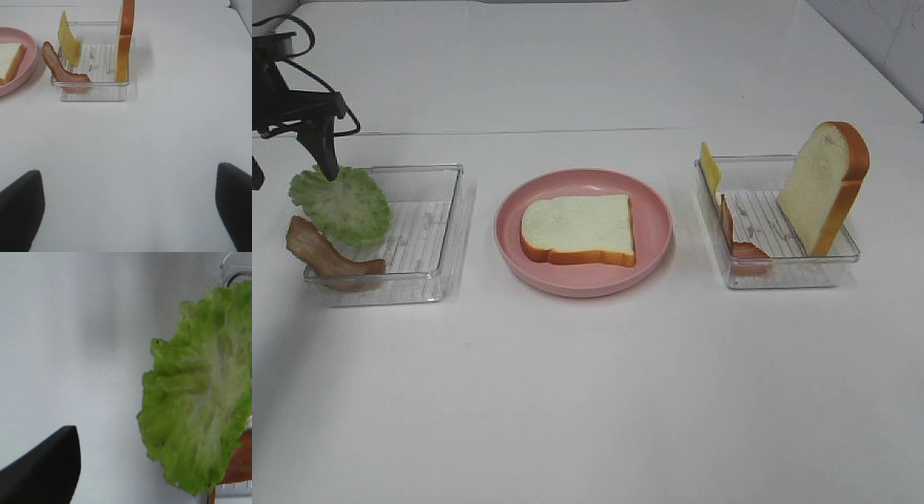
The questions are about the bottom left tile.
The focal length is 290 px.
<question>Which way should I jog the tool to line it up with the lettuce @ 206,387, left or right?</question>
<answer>The lettuce @ 206,387? right.</answer>
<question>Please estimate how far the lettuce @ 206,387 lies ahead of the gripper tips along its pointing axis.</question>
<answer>0.032 m from the fingertips.</answer>
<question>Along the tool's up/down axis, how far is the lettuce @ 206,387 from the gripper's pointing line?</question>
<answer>0.011 m up.</answer>
